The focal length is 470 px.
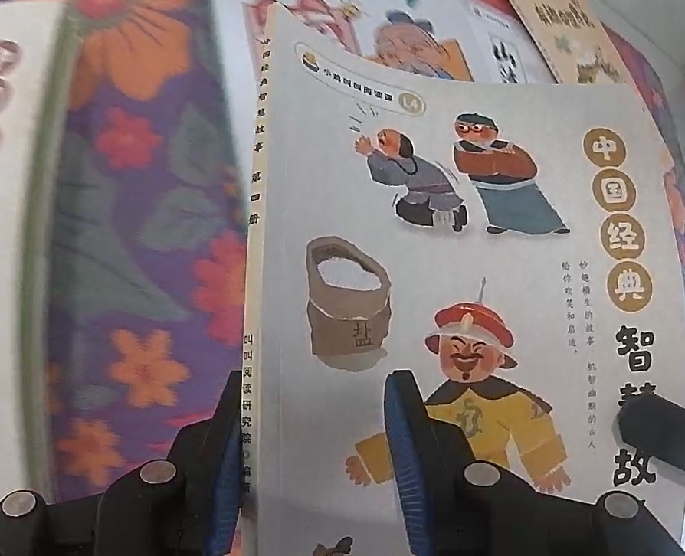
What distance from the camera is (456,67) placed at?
0.863 feet

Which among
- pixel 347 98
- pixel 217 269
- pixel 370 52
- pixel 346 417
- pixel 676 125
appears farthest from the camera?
pixel 676 125

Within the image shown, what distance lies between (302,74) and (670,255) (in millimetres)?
152

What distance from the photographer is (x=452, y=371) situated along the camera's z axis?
5.71 inches

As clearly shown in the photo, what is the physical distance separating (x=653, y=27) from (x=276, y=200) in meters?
0.676

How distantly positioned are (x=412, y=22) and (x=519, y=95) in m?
0.112

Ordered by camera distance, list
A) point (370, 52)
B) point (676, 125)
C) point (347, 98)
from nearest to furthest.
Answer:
point (347, 98), point (370, 52), point (676, 125)

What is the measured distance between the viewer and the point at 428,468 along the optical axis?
82 millimetres

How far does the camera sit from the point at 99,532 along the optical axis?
6.0cm

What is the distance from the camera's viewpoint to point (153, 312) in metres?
0.177

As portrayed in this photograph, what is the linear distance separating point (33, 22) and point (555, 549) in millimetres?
235

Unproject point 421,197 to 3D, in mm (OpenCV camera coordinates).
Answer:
(27, -27, 158)

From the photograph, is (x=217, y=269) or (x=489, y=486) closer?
(x=489, y=486)

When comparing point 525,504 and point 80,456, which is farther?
point 80,456

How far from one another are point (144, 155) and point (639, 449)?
0.751 ft

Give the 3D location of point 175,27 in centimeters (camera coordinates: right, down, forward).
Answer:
(-8.3, -12.6, 20.3)

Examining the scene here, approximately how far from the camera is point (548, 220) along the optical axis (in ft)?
0.539

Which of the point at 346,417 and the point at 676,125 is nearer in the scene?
the point at 346,417

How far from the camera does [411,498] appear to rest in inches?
3.31

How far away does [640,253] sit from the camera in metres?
0.154

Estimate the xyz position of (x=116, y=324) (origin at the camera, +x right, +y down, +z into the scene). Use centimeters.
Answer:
(-8.9, 1.9, 17.0)

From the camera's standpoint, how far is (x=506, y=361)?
149 mm

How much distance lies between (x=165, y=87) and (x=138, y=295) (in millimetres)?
99
